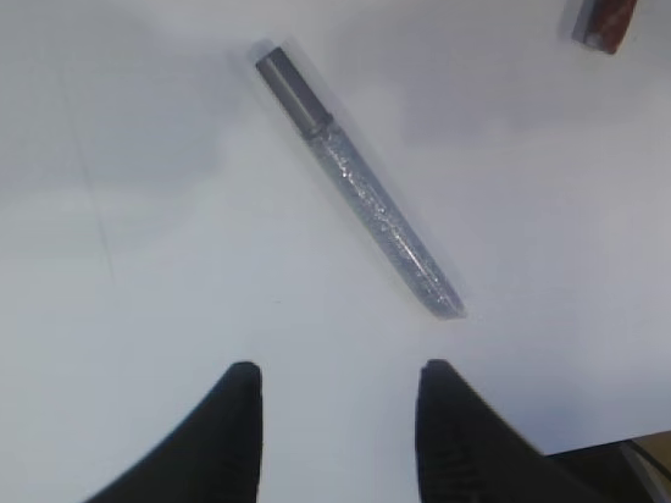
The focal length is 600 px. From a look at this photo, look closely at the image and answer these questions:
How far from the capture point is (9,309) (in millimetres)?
228

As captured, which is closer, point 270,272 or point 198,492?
point 198,492

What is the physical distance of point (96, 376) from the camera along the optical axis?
0.792 ft

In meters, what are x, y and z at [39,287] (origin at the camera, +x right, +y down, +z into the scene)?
(-0.112, 0.014, 0.228)

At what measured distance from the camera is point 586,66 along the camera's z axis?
244 mm

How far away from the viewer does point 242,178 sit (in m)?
0.23

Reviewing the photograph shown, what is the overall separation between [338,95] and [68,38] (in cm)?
9.7

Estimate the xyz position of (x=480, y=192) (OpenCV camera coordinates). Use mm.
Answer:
(60, -25, 250)

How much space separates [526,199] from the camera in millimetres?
254

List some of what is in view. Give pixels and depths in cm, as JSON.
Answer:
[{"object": "silver glue stick", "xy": [360, 199], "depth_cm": 23.1}]

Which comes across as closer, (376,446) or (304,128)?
(304,128)

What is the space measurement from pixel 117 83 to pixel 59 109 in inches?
0.88

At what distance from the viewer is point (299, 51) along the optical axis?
0.729 feet

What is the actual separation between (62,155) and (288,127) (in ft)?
0.27

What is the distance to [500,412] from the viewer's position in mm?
280

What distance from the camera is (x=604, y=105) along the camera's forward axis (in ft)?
0.82

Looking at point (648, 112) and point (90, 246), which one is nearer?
point (90, 246)

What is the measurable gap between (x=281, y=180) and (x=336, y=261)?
41 mm
